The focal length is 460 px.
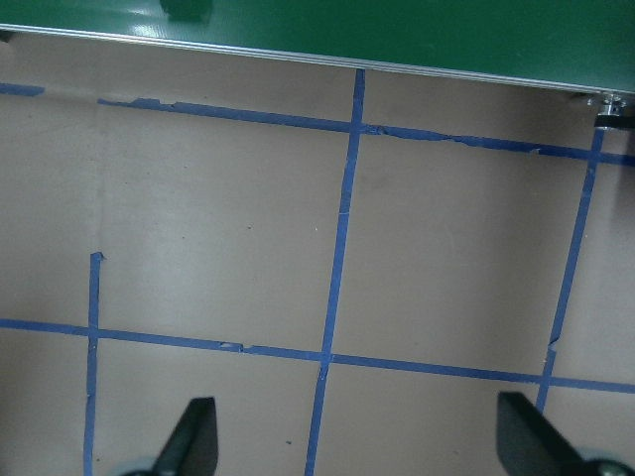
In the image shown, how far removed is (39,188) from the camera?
45.8 centimetres

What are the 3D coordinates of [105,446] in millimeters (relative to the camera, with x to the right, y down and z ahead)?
(-237, 231, 509)

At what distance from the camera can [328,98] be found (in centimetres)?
44.3

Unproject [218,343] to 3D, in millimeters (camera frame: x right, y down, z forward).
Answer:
(-106, 112, 488)

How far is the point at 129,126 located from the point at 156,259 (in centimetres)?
13.3

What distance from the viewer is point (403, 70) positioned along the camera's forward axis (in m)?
0.37

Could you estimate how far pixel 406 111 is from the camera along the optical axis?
44.6 centimetres

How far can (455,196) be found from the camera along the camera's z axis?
461mm

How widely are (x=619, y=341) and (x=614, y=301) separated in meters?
0.04

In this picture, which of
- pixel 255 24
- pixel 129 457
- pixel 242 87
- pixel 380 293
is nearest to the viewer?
pixel 255 24

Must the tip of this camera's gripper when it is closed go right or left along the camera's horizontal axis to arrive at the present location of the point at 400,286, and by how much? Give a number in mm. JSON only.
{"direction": "right", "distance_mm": 72}

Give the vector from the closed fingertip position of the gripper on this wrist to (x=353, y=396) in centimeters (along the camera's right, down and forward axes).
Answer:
(2.5, 11.3, 33.9)

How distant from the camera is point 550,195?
1.512 ft

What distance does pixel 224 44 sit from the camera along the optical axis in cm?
36.7

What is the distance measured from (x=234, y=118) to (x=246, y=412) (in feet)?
1.02

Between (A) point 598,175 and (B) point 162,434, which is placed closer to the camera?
(A) point 598,175

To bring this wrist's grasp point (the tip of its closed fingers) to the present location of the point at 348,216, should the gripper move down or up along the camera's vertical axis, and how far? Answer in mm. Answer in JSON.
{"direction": "up", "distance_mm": 79}

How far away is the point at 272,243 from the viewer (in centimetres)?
46.9

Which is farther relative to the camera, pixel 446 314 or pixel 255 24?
pixel 446 314

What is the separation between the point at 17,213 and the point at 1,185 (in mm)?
31

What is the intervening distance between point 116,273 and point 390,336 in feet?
0.96

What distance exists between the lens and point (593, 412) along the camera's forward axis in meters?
0.50

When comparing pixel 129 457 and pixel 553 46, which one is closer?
pixel 553 46

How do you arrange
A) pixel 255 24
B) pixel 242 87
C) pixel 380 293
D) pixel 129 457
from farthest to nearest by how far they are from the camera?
pixel 129 457
pixel 380 293
pixel 242 87
pixel 255 24

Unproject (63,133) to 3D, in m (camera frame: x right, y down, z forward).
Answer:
(-0.249, -0.102, 0.448)

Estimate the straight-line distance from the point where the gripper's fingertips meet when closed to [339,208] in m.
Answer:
0.32

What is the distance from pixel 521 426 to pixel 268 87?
1.263ft
